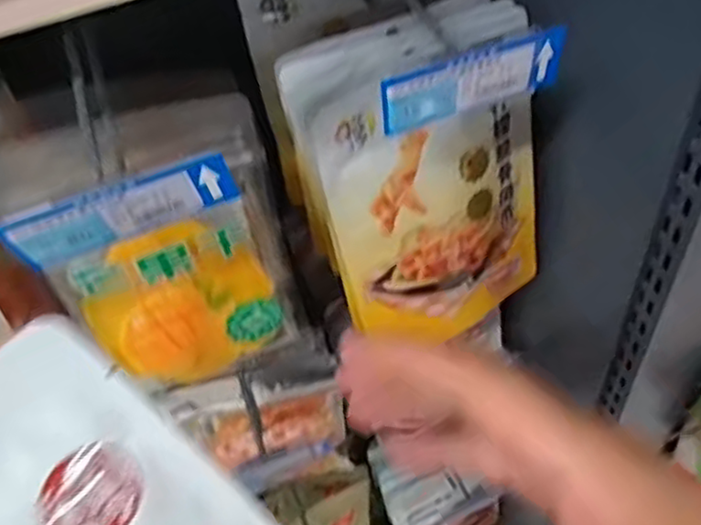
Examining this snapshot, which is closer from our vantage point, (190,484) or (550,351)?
(190,484)

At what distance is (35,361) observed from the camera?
0.740 feet

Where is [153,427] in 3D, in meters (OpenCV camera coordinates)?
(-0.064, 0.054, 0.240)

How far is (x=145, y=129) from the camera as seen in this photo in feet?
1.471

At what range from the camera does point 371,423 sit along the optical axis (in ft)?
0.992

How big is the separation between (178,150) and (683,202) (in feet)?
0.999

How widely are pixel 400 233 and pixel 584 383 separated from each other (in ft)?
0.984

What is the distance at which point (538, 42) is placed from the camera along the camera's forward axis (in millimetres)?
345

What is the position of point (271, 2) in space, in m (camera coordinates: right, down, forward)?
(-0.057, -0.190, 0.514)

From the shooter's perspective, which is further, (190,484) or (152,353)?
(152,353)

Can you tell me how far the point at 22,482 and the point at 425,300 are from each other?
0.331 metres

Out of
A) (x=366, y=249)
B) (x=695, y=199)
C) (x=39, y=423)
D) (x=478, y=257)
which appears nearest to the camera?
(x=39, y=423)

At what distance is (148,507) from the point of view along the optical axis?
232mm

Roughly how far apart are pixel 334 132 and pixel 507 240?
0.613 feet

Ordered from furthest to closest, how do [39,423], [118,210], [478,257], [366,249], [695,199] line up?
[478,257] → [366,249] → [695,199] → [118,210] → [39,423]

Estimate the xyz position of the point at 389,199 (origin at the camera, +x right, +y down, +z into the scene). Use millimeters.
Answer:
(26, -41, 455)

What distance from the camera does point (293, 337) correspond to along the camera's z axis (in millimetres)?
563

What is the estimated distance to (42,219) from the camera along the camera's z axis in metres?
0.321

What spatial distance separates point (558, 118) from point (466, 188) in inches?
3.55

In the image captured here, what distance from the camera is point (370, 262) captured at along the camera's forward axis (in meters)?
0.483

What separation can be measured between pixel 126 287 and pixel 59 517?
0.264 meters

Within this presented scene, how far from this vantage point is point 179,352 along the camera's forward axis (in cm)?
51.6

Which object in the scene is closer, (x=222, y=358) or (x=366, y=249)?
(x=366, y=249)
